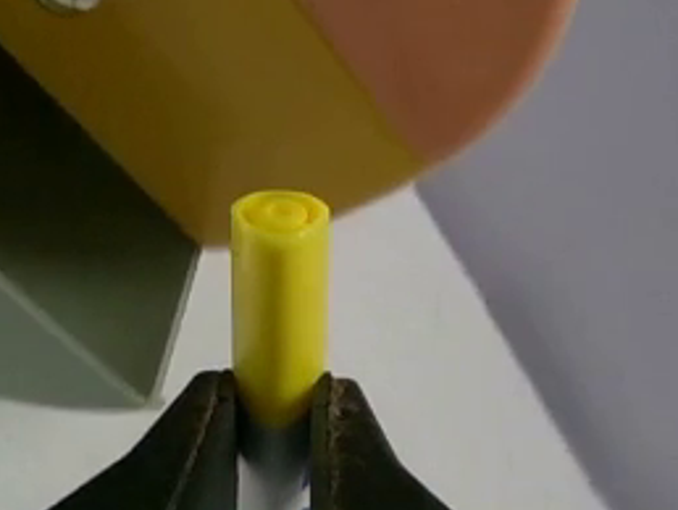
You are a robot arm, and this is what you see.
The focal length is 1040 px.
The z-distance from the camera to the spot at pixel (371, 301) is 25 inches.
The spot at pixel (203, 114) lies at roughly 11 inches from the camera.
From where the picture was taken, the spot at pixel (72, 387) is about 11 inches away.
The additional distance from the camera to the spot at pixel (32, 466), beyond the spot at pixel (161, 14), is 4 inches.
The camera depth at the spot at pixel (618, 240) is 30 inches.
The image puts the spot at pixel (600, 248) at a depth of 31 inches.
